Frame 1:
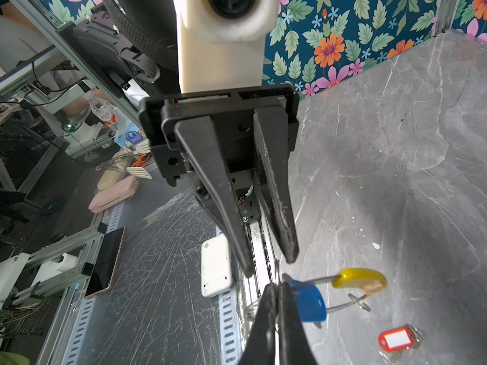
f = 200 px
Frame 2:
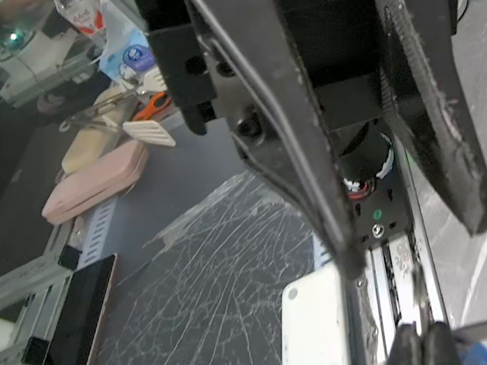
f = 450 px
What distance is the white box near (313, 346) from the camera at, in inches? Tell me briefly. I'd say 18 inches.
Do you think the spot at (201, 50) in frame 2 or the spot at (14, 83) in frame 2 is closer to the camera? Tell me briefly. Pretty sure it's the spot at (201, 50) in frame 2.
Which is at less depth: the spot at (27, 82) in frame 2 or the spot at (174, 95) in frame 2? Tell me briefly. The spot at (174, 95) in frame 2 is the nearer one.
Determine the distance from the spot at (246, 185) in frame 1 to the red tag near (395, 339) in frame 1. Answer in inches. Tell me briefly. About 13 inches apart.
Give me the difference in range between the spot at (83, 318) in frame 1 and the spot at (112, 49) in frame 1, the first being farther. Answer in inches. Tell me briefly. 12 inches.
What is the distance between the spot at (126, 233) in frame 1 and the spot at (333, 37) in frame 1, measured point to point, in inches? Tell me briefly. Estimated: 33 inches.
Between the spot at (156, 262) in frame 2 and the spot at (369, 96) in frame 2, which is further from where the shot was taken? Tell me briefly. That would be the spot at (156, 262) in frame 2.
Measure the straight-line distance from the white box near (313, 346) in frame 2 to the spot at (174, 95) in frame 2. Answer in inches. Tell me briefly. 13 inches or so.
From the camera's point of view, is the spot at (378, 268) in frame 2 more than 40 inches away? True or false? False
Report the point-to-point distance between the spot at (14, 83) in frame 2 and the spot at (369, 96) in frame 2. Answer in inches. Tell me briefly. Roughly 52 inches.
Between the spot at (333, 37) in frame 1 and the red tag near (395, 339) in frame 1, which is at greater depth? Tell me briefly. The spot at (333, 37) in frame 1 is further.
